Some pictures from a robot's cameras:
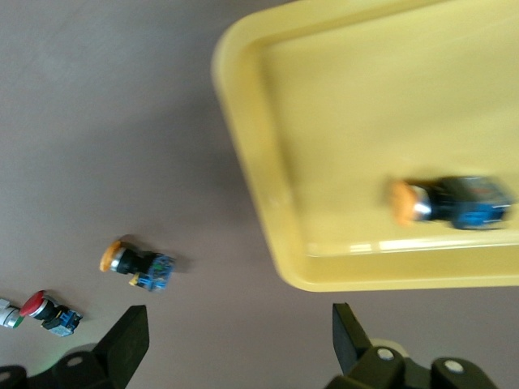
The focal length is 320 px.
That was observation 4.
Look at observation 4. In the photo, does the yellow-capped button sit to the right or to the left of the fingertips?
right
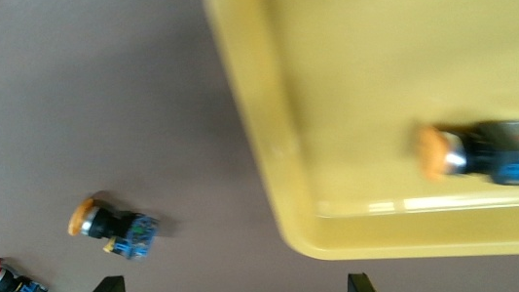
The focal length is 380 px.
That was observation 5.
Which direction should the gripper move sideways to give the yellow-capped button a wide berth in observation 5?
left
